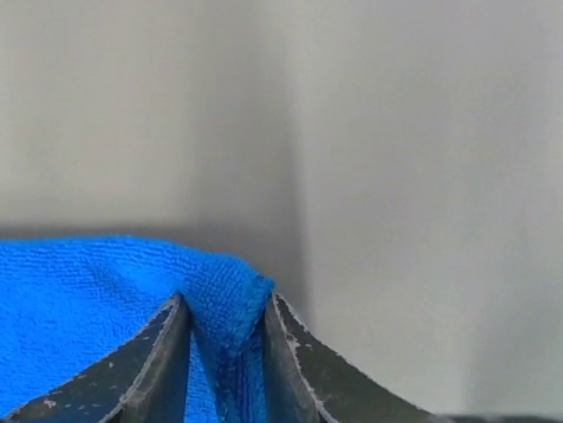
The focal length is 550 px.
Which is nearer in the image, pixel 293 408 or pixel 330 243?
pixel 293 408

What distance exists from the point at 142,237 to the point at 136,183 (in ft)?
0.049

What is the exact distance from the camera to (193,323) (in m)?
0.140

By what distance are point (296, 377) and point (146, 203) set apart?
3.06 inches

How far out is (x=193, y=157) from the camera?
5.75 inches

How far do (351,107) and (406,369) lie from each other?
0.241ft

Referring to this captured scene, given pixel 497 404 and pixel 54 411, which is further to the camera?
pixel 497 404

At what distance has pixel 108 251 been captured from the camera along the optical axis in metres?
0.144

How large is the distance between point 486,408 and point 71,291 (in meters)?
0.121

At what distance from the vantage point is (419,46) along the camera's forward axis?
0.462ft

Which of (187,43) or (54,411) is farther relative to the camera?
(187,43)

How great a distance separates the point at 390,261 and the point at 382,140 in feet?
0.106

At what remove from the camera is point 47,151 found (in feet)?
0.481

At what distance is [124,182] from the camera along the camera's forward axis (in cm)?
14.7

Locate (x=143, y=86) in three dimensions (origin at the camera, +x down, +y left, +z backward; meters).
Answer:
(-0.033, 0.037, -0.144)

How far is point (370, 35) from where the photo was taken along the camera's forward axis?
0.141 meters

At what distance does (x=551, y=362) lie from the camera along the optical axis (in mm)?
152

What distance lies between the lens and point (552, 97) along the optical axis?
142mm

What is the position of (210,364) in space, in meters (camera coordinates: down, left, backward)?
(0.040, 0.019, -0.141)

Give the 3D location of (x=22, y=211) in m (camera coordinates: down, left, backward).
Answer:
(0.000, 0.074, -0.149)

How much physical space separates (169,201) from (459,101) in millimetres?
80
